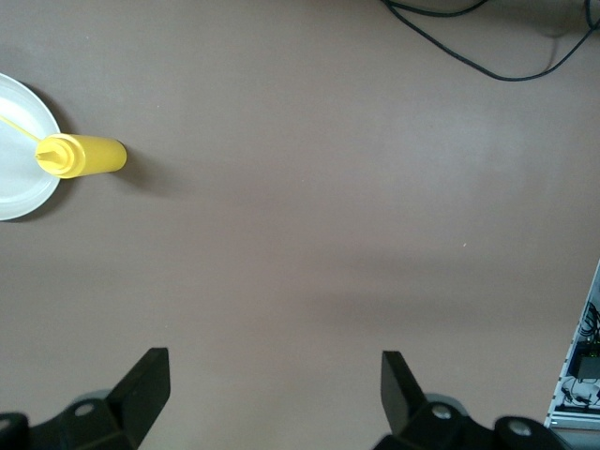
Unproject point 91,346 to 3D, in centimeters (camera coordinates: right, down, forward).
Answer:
(-33.3, 18.9, 56.8)

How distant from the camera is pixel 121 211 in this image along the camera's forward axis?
0.534m

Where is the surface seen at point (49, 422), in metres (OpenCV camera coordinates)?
(-0.074, 0.057, 0.105)

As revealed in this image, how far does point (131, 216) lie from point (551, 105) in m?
0.687

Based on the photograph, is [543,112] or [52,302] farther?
[543,112]

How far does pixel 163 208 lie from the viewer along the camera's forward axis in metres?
0.540

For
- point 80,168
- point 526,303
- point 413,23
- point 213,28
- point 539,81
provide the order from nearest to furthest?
point 80,168 < point 213,28 < point 413,23 < point 539,81 < point 526,303

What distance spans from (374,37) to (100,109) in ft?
1.335

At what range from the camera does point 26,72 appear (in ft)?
1.595

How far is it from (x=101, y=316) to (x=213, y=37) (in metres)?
0.451

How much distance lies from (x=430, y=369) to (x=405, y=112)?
45.2 centimetres

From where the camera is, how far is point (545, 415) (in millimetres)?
706

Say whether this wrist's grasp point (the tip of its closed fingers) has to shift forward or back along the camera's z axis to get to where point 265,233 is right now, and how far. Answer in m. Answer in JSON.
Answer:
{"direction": "forward", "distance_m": 0.403}

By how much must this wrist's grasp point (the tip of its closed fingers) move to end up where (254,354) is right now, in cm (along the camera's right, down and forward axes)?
(-6.9, 15.4, 44.0)

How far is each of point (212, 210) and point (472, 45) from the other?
47.2cm

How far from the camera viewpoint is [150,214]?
1.770 ft

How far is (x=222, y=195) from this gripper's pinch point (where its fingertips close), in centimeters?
41.2

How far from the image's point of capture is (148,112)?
51.3cm

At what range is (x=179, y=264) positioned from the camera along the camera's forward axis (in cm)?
55.9

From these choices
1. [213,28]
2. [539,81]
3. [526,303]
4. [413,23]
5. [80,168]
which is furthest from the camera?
[526,303]

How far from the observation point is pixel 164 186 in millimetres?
534

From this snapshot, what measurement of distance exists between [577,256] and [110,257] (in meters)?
0.793

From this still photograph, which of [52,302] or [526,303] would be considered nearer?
[52,302]

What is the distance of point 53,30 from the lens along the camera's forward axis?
481 mm

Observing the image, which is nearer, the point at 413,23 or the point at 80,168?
the point at 80,168

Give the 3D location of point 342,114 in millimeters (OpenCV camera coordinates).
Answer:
(61, -169, 548)

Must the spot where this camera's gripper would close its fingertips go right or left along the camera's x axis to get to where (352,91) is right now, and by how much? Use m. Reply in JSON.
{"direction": "right", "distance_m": 0.085}
